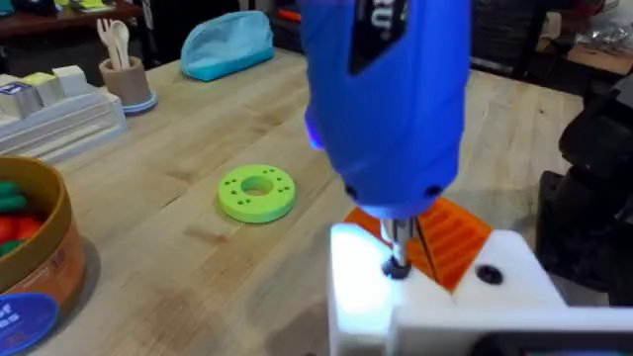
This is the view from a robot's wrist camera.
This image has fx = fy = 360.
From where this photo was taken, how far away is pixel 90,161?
45.6 centimetres
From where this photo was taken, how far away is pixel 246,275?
34.1 centimetres
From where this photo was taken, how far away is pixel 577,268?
37.1 centimetres
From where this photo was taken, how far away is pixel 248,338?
29.3 centimetres
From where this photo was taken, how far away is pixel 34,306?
25.0 centimetres
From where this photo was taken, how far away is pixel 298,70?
75.8 centimetres
